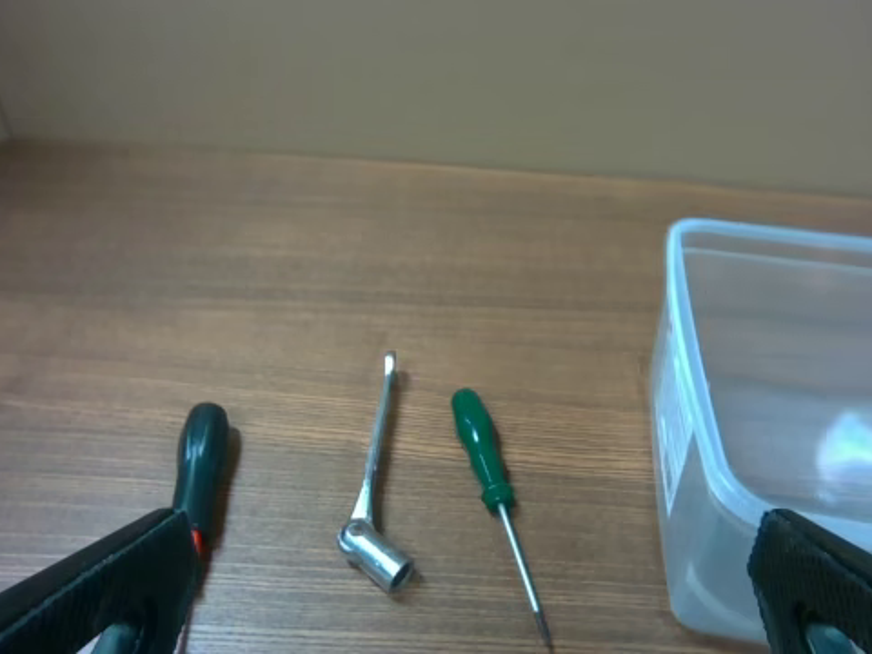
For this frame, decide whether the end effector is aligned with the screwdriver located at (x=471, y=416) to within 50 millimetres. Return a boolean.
false
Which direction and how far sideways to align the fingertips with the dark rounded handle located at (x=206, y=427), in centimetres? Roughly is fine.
13 left
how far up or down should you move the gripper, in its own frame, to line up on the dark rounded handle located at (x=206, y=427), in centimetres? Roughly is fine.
10 down
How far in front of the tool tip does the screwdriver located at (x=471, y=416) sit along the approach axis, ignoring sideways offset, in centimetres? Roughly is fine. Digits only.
19
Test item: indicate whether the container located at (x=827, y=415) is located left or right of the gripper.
right
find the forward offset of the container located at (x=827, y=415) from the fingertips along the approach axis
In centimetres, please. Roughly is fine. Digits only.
21
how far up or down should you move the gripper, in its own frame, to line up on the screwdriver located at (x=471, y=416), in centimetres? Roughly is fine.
11 down
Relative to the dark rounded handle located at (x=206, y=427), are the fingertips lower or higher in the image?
lower
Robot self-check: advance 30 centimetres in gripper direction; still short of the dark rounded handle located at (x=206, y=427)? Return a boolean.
false
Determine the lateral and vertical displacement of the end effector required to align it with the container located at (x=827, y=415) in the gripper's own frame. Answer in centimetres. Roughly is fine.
20 right, 12 down
